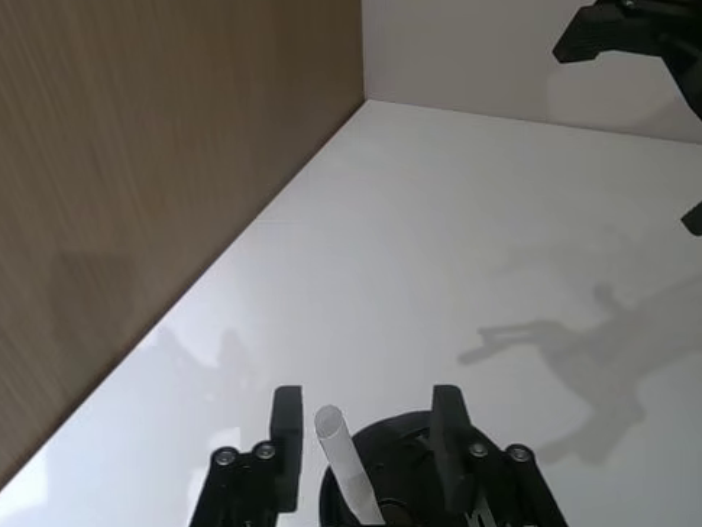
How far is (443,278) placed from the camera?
500 mm

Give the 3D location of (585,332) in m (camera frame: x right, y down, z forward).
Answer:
(0.181, 0.053, 0.438)

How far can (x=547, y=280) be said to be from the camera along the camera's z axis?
19.23 inches

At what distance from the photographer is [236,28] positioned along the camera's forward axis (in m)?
0.500

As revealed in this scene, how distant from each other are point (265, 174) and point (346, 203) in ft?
0.298

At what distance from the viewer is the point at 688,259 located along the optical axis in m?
0.496

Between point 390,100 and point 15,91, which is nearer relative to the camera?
point 15,91

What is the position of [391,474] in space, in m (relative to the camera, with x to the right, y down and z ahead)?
(0.017, 0.091, 0.242)

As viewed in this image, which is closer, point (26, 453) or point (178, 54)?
point (26, 453)

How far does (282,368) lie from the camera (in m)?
0.429

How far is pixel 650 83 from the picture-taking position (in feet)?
2.087

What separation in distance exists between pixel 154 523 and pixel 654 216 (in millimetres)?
507

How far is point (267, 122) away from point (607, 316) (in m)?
0.369

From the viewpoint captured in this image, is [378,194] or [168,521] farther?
[378,194]

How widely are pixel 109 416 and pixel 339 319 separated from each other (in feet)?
0.618

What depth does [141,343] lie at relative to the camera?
0.457m

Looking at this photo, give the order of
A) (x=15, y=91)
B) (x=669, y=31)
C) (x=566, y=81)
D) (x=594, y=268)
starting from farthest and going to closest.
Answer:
1. (x=566, y=81)
2. (x=594, y=268)
3. (x=15, y=91)
4. (x=669, y=31)

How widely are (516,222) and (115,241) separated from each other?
0.364 metres

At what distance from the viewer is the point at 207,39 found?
1.532 ft

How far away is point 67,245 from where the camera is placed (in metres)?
0.372

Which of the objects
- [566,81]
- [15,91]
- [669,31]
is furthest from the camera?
[566,81]

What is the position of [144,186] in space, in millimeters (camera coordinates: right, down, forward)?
(-157, -58, 432)

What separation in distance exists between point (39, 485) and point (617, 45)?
1.324 feet
